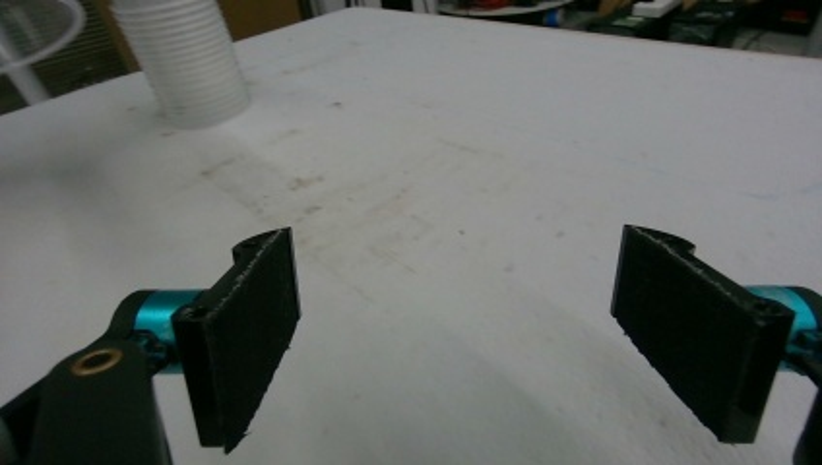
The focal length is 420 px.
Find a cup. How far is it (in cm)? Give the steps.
Location: (194, 59)
Edges: (145, 73), (228, 31)
Size in the image = √((228 − 145)² + (73 − 31)²) = 93 px
Physical size ≈ 7.0 cm
Depth = focal length × physical size ÷ size in the image = 420 × 7.0 ÷ 93 = 31.6 cm
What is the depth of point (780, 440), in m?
0.116
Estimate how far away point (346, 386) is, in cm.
14.5
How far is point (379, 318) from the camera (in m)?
0.166
